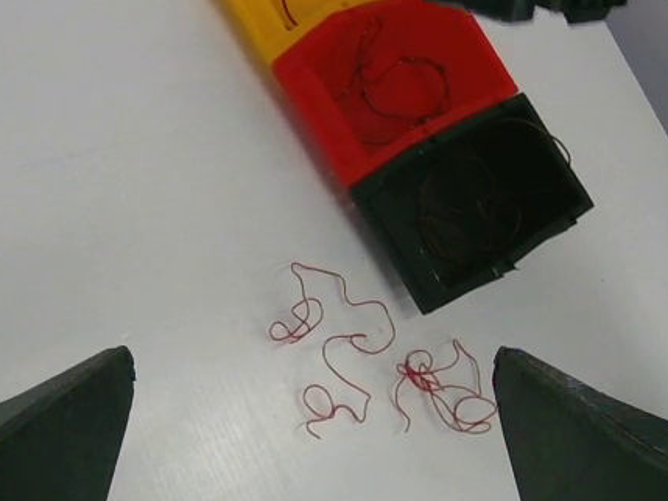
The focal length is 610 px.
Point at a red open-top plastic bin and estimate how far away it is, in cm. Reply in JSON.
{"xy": [399, 67], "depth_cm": 57.4}
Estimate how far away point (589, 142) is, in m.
0.672
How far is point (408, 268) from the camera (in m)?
0.493
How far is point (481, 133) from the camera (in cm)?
55.2
